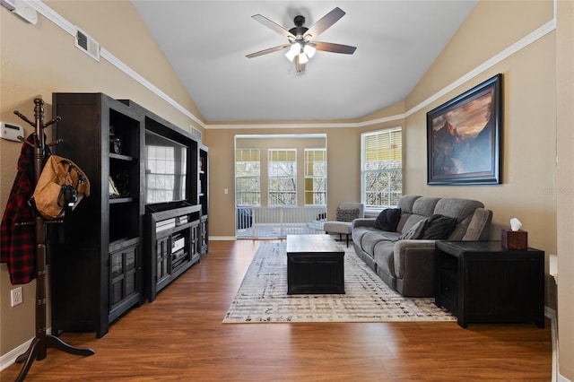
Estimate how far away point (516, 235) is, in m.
2.43
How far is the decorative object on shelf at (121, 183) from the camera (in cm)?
283.3
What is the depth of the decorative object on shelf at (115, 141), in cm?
265.6
